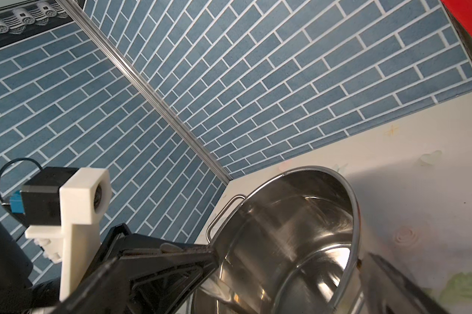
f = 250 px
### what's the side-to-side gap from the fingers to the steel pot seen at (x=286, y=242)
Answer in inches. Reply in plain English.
The side-to-side move that centers the gripper on the steel pot seen at (x=286, y=242) is 3.5 in to the right.

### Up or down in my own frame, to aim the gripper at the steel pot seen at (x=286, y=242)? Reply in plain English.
For pointing at the steel pot seen at (x=286, y=242), the required vertical shift in the gripper's frame is down.

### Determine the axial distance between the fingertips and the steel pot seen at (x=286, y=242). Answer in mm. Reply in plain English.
The steel pot seen at (x=286, y=242) lies ahead of the gripper tips, along the gripper axis, by 259 mm.

